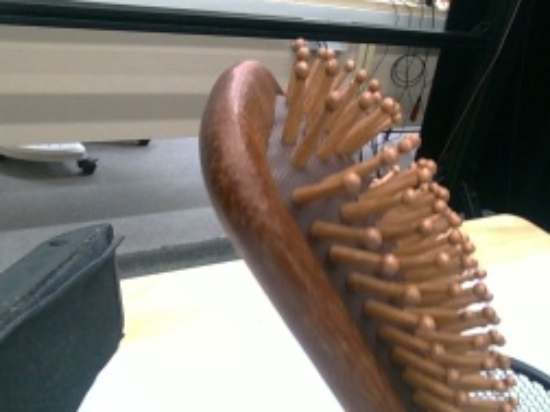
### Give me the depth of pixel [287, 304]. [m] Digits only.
0.08

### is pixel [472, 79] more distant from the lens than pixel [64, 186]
no

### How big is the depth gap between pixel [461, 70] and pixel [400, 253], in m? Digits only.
1.22

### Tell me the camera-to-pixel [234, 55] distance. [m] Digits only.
1.31

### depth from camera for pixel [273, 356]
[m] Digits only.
0.31

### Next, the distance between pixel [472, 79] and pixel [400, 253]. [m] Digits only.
1.36

